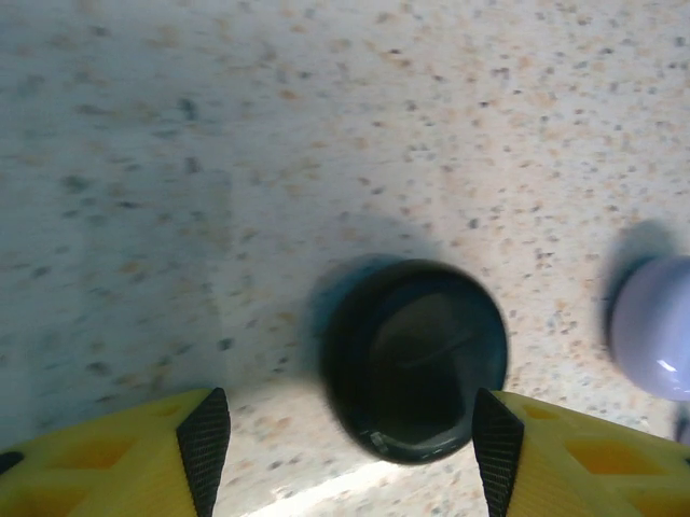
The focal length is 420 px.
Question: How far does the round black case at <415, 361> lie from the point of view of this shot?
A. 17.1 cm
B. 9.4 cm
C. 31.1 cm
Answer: B

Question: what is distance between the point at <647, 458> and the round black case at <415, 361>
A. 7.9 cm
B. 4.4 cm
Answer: B

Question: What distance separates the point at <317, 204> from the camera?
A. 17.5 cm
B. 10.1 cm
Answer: B

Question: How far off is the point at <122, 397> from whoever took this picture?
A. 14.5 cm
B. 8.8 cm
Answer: B

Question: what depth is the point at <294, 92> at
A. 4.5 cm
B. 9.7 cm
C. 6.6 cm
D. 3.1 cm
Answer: B

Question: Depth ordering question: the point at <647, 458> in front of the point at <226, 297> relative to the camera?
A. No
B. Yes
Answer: B

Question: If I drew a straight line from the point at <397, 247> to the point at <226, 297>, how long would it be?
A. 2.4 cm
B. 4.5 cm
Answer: B

